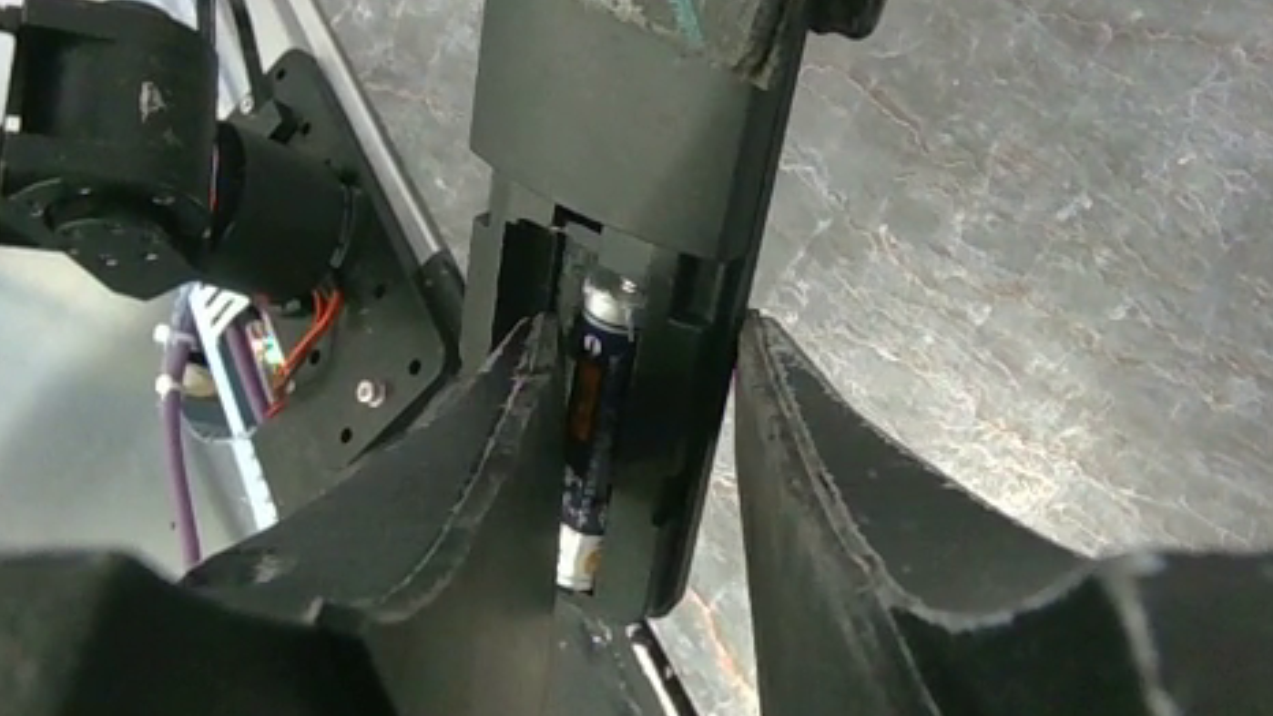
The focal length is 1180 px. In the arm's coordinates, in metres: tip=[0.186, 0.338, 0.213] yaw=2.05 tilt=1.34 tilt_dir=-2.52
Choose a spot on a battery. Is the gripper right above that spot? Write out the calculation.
Battery: at (605, 329)
Where the gripper would land: (649, 338)
Error right in the image ≈ 0.002 m
Error up in the image ≈ -0.002 m
Image right, in the arm's axes = (cos(yaw), sin(yaw)) = (cos(2.05), sin(2.05)) = (-0.461, 0.887)
Image up, in the arm's axes = (-sin(yaw), cos(yaw)) = (-0.887, -0.461)
Move = error right × image right + error up × image up = 0.002 × (-0.461, 0.887) + (-0.002) × (-0.887, -0.461) = (0.001, 0.003) m
Goal = tip + move = (0.186, 0.338) + (0.001, 0.003) = (0.187, 0.341) m
Distance to move = √(0.001² + 0.003²) = 0.003 m
Lined up (within 0.02 m)? 0.003 < 0.02, so yes
